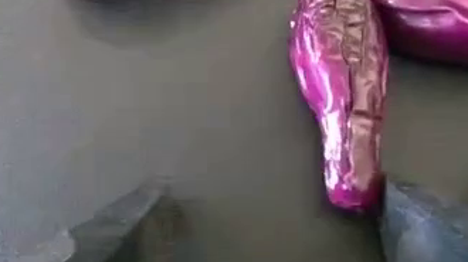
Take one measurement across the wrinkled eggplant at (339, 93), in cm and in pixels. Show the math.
Physical size ≈ 1.9 cm
Edges: (302, 93), (385, 93)
Size in the image = 385 − 302 = 83 px
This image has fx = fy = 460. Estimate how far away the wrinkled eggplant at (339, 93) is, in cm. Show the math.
Depth = focal length × physical size / size in the image = 460 × 1.9 / 83 = 10.5 cm
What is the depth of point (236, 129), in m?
0.117
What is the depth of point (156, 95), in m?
0.122
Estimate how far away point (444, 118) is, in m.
0.117
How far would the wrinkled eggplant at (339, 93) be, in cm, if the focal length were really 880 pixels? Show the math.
Depth = focal length × physical size / size in the image = 880 × 1.9 / 83 = 20.1 cm
